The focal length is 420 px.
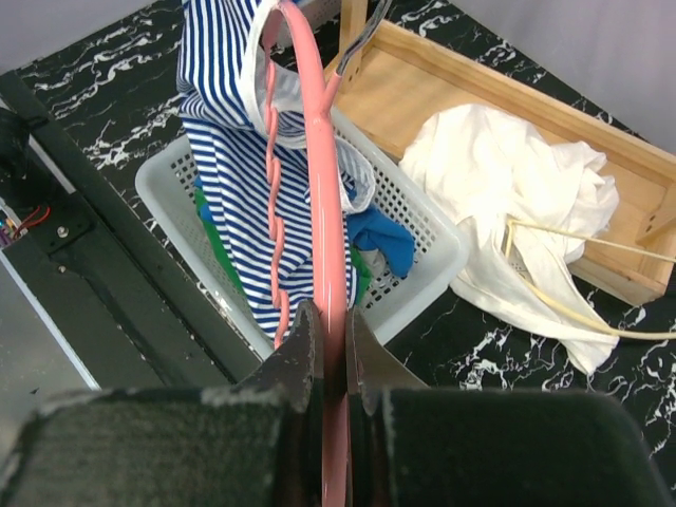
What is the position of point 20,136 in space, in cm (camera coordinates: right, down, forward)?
(-38.8, -14.6, 49.3)

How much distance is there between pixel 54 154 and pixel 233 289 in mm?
396

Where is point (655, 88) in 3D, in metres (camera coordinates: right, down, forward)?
(0.485, -0.263, 0.633)

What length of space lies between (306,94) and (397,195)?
36.8 cm

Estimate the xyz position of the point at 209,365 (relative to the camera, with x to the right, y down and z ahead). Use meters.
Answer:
(-0.164, 0.134, 0.511)

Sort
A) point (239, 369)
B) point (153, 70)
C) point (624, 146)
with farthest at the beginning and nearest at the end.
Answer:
point (153, 70) → point (624, 146) → point (239, 369)

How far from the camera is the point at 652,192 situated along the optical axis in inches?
25.18

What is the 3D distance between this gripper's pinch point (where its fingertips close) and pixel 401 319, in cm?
30.1

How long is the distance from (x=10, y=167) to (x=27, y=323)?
0.195 metres

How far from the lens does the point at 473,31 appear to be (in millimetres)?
769

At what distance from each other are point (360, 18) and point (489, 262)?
15.19 inches

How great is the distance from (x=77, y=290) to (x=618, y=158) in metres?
0.817

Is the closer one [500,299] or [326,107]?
[326,107]

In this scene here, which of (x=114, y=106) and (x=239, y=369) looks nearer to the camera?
(x=239, y=369)

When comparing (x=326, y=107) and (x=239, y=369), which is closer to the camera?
(x=326, y=107)

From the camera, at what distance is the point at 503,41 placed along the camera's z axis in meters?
0.762

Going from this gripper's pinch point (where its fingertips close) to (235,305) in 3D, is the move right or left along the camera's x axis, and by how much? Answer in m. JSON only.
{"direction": "left", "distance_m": 0.111}

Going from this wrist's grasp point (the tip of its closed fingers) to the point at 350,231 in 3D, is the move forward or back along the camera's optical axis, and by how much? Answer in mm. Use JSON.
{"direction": "forward", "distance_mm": 338}

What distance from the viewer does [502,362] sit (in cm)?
53.3

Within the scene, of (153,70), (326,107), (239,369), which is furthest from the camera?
(153,70)

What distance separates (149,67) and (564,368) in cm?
79.1

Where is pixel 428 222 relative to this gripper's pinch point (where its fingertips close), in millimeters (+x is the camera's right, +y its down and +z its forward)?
(107, -63, 356)

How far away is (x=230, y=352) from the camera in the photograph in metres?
0.524

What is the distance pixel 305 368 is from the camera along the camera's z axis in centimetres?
8.8

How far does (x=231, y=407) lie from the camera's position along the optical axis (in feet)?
0.133

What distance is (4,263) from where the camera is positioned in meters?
0.548

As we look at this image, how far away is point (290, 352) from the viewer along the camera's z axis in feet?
0.318
